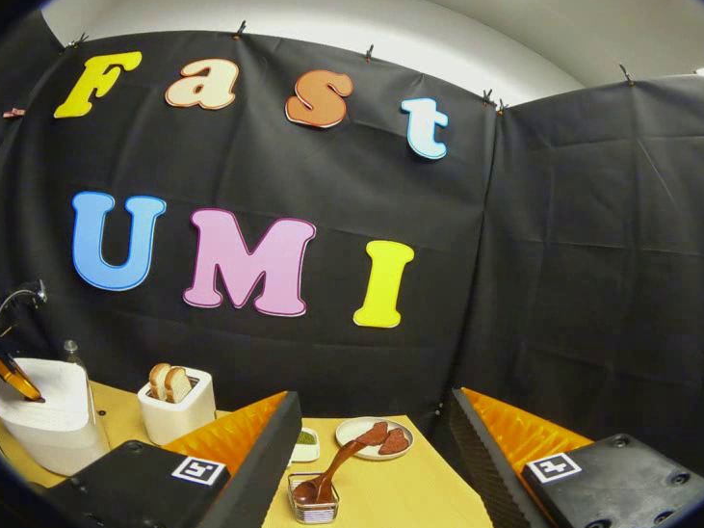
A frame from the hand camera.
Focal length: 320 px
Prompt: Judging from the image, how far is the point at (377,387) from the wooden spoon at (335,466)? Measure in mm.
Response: 539 mm

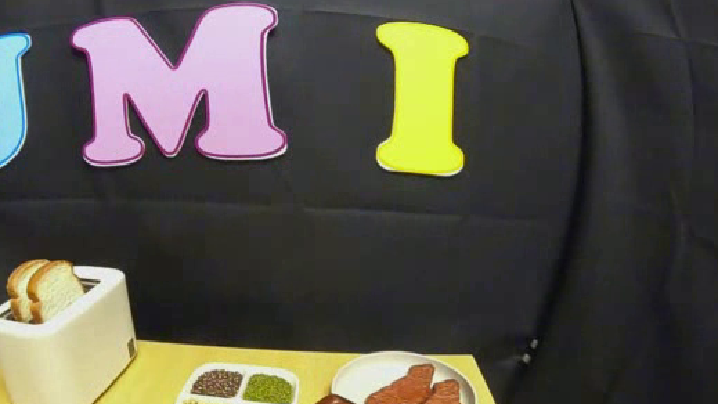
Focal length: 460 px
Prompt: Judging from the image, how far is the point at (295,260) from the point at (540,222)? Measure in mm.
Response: 476 mm

